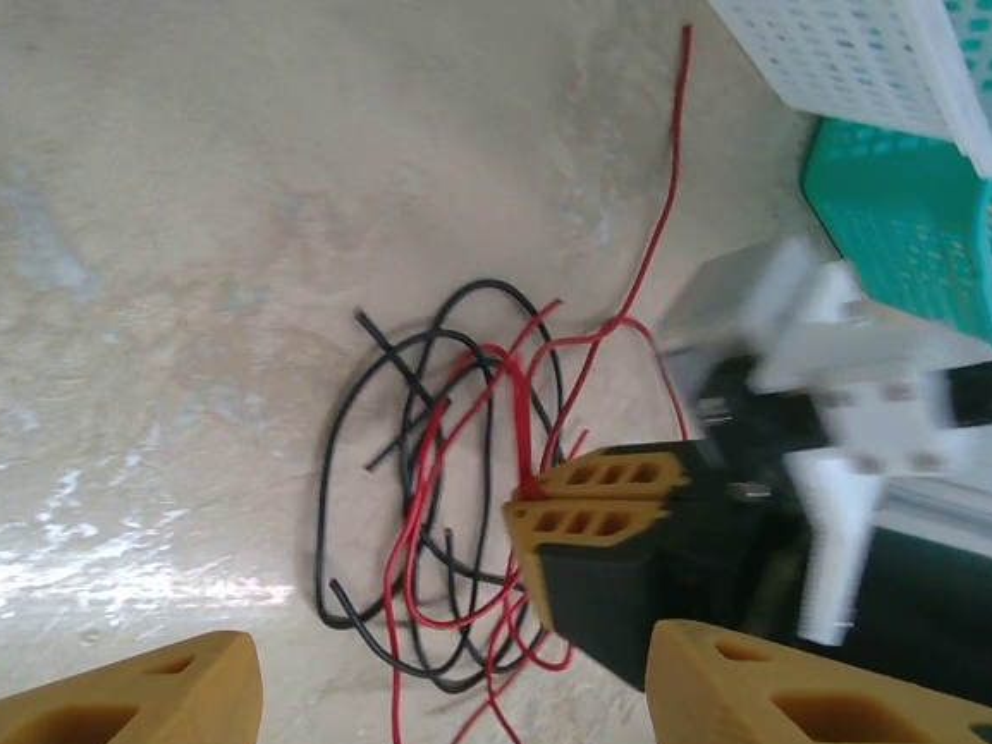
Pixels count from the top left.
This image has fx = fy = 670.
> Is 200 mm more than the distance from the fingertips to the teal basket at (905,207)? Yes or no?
no
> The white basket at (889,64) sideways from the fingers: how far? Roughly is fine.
0.18 m right
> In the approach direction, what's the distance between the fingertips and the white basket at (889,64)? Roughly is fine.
0.23 m
